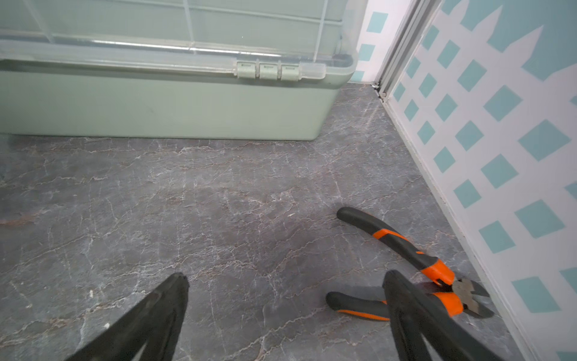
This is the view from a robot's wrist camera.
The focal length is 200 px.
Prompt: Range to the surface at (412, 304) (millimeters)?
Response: Around 76 mm.

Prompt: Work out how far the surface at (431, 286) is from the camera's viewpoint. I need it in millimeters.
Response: Looks like 205 mm.

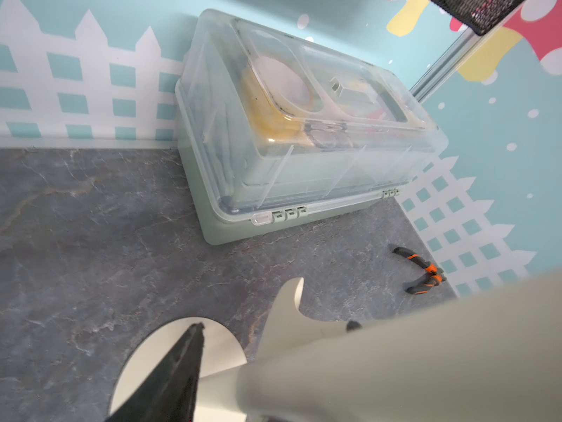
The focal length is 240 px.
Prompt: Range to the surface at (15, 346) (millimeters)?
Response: Around 212 mm.

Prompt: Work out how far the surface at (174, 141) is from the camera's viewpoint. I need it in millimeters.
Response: Looks like 422 mm.

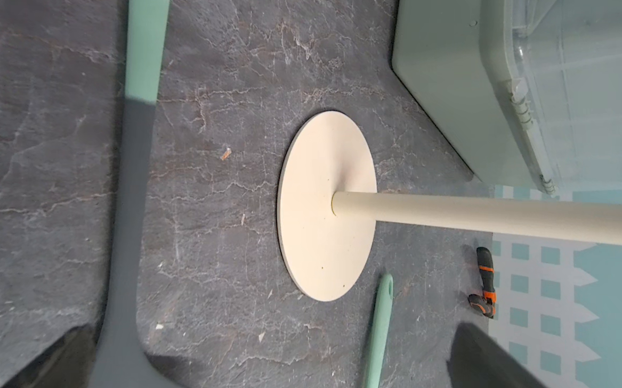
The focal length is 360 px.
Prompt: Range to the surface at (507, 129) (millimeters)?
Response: Around 416 mm.

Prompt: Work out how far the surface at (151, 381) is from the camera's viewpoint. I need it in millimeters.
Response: Looks like 170 mm.

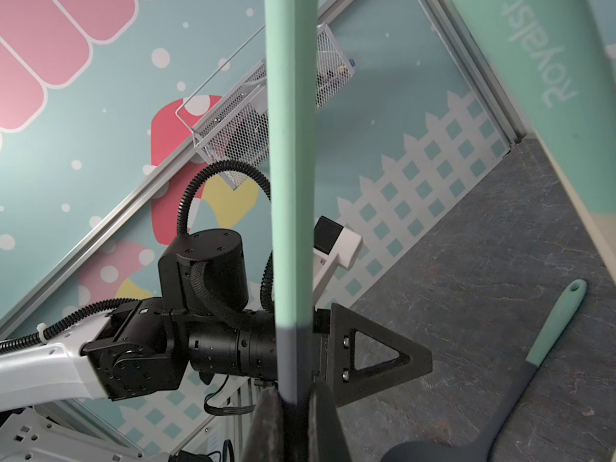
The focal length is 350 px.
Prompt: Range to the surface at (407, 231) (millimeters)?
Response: Around 772 mm.

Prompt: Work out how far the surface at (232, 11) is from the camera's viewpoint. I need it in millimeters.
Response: Looks like 605 mm.

